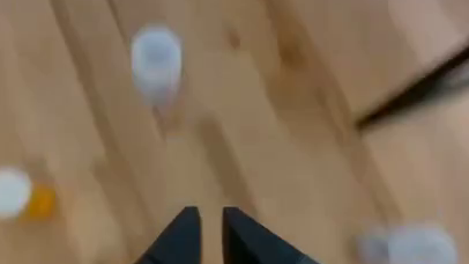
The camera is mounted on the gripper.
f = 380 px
1. Which way, right or left in the camera's view, would the white bottle cap at (155, 45) move if kicked on the side turned toward the small white-capped bottle at (409, 251)?
left
2. Using clock directions with 12 straight ahead, is the white bottle cap at (155, 45) nearer 3 o'clock or 9 o'clock for someone behind the camera facing the same way?
9 o'clock
